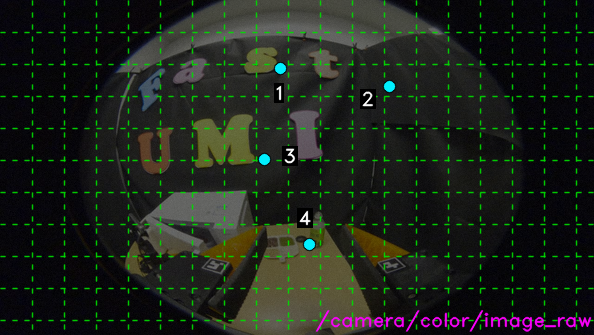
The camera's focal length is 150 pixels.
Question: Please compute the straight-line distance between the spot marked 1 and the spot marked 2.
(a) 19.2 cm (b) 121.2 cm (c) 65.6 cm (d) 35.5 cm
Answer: (c) 65.6 cm

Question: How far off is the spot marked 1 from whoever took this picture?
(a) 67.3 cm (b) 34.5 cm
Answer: (a) 67.3 cm

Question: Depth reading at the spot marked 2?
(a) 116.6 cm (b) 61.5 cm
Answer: (b) 61.5 cm

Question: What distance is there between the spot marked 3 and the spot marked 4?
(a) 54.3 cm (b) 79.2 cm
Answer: (a) 54.3 cm

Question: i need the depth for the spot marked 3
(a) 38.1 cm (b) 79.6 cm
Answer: (b) 79.6 cm

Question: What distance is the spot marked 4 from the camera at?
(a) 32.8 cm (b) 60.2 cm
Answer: (b) 60.2 cm

